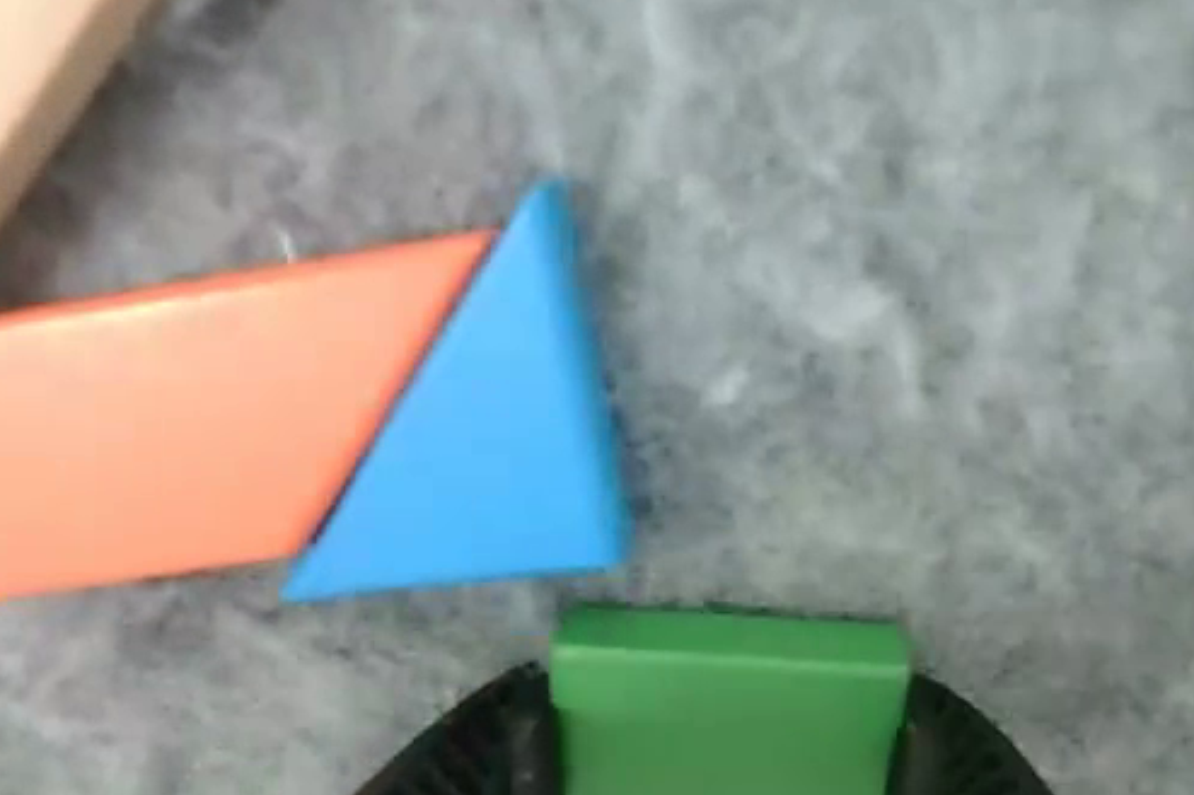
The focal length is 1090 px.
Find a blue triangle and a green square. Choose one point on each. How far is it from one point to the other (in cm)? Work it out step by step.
Blue triangle: at (474, 438), depth ≈ 9.7 cm
Green square: at (728, 764), depth ≈ 11.1 cm
Gap in the image plane ≈ 3.9 cm
Depth gap = 11.1 - 9.7 = 1.4 cm
Distance = sqrt(gap in the image plane^2 + depth gap^2) = sqrt(3.9^2 + 1.4^2) = 4.1 cm
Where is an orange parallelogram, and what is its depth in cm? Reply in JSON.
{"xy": [172, 426], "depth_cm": 9.6}
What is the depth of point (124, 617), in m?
0.113
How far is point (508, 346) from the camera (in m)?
0.094
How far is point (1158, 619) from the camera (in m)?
0.116
